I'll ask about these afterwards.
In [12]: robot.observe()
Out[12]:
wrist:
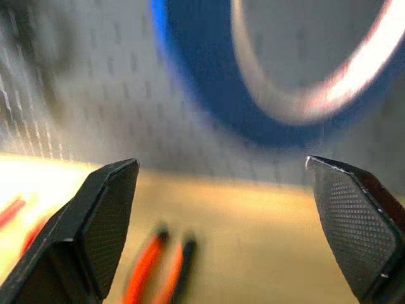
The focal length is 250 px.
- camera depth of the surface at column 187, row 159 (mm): 310
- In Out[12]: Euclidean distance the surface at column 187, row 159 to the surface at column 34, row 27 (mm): 209
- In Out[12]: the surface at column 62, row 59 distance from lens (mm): 259
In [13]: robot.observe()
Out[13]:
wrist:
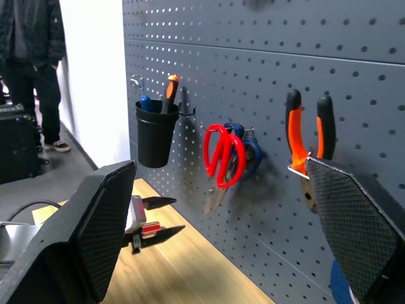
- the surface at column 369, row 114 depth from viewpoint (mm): 252
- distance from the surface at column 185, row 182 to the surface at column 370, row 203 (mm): 518
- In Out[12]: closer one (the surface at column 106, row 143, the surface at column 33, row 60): surface at column 33, row 60
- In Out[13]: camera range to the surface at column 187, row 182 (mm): 568
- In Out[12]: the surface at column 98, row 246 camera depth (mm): 64
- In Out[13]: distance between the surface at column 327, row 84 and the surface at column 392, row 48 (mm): 66
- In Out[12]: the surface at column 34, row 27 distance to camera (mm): 237
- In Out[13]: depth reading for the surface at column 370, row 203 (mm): 67
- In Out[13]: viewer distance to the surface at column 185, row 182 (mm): 576
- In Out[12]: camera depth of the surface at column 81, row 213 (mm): 62
